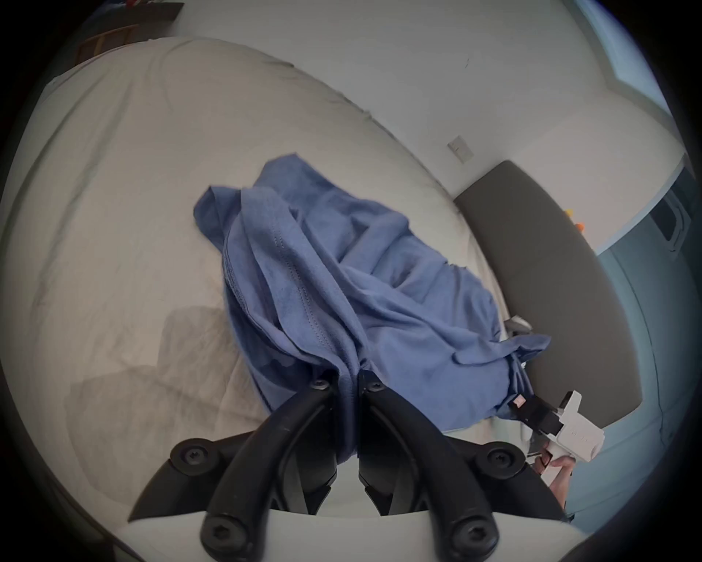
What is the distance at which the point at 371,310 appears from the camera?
165 millimetres

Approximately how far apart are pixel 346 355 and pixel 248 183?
0.180 m

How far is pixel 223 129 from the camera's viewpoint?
0.586ft

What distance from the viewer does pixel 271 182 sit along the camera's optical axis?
0.183m

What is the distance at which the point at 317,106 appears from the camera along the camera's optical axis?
0.447 metres

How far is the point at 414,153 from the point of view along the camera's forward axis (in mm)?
1061

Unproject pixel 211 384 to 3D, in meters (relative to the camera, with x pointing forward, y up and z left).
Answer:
(0.091, -0.058, 0.079)

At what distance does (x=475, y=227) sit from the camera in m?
1.028

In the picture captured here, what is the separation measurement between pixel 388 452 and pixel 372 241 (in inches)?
7.65

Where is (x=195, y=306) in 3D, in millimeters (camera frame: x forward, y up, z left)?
(104, -15, 95)

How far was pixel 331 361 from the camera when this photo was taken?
9.7 cm

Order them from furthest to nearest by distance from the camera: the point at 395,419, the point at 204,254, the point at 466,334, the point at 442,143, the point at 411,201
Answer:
the point at 442,143, the point at 411,201, the point at 466,334, the point at 204,254, the point at 395,419

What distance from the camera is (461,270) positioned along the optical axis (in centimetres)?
38.4

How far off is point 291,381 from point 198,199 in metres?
0.152

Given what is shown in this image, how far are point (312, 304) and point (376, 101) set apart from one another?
1.214 m

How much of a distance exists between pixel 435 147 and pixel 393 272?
119.5 cm

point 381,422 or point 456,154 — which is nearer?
point 381,422

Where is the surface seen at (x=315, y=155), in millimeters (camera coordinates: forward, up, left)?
(284, 198, 56)

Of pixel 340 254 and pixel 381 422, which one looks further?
pixel 340 254

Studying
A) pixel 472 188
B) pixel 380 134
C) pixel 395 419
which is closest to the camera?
pixel 395 419

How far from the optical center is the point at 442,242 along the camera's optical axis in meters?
0.485

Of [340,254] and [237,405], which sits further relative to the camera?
[340,254]

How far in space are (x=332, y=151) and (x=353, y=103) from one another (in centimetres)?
86.6
